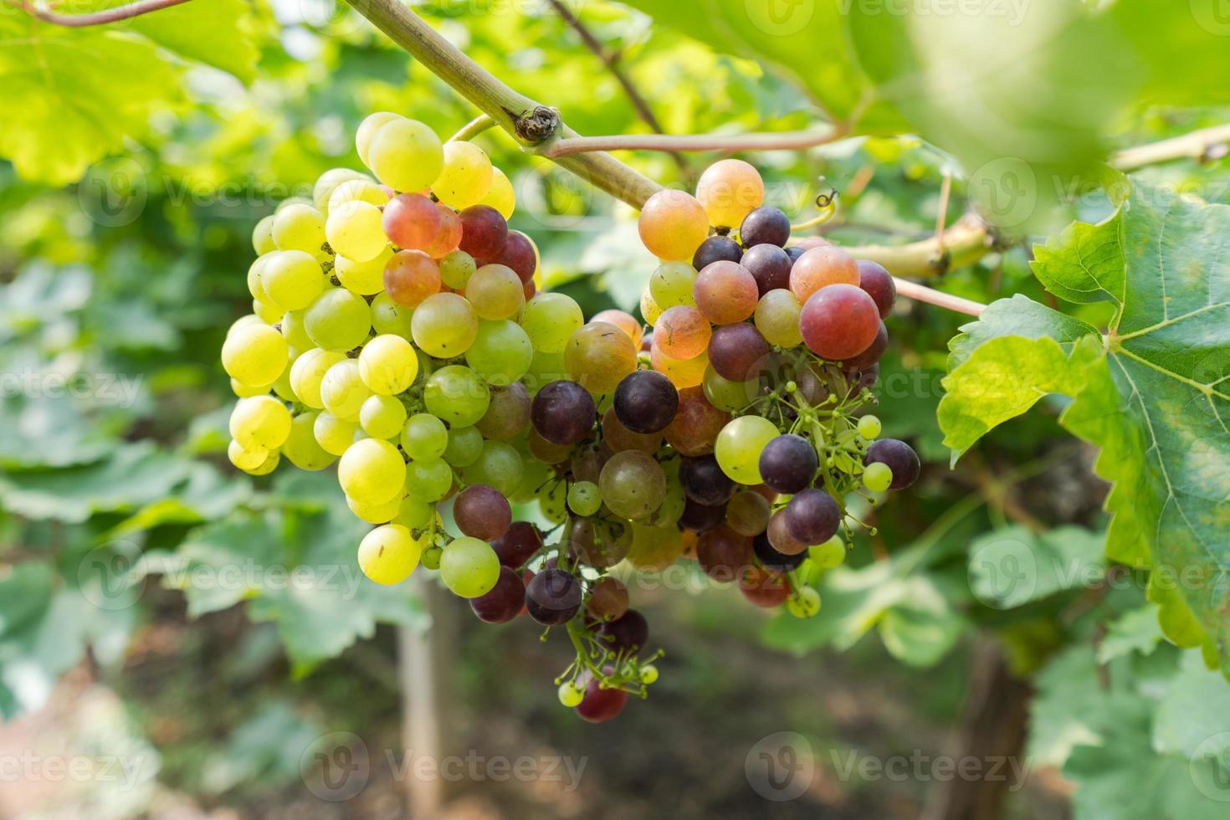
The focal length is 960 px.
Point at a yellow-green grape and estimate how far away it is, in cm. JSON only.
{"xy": [405, 155], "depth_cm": 26.6}
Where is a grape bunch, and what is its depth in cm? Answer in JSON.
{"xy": [561, 393], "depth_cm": 27.7}
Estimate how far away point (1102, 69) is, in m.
0.200
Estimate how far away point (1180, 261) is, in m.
0.309
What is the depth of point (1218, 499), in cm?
28.1
